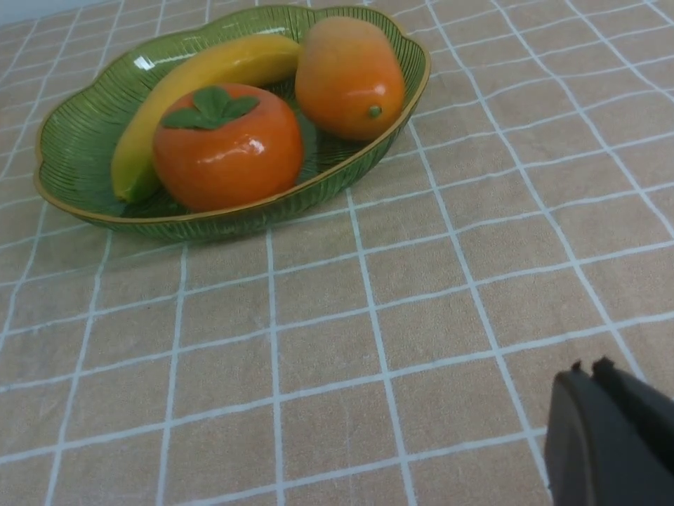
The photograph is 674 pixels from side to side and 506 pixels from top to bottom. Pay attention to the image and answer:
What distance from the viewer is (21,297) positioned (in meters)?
0.36

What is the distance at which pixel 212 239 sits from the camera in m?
0.36

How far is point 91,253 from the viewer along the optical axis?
1.239ft

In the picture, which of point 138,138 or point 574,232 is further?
point 138,138

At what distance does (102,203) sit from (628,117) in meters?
0.32

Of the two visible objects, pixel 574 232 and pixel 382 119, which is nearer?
pixel 574 232

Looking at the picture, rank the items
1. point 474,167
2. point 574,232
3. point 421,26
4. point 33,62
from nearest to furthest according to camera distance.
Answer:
1. point 574,232
2. point 474,167
3. point 421,26
4. point 33,62

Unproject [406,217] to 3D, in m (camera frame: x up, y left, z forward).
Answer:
(0.019, -0.038, 0.346)

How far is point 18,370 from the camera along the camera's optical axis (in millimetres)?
318

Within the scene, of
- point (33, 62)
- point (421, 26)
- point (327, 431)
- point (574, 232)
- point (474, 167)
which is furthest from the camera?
point (33, 62)

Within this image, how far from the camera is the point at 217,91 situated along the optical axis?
1.169 ft

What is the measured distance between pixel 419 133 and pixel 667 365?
210mm

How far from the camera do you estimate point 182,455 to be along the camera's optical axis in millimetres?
263

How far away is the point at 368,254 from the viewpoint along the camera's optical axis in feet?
1.08

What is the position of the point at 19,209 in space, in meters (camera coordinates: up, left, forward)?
(0.029, 0.211, 0.429)

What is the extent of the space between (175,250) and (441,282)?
15.5 cm

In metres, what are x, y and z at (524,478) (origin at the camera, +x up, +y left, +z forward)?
(-0.081, -0.067, 0.227)

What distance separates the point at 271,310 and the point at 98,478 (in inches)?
4.13

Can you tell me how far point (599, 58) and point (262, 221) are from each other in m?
0.26

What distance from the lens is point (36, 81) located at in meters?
0.59

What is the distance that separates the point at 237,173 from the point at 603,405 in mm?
265

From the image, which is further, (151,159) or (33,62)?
(33,62)

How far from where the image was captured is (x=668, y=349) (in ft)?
0.83
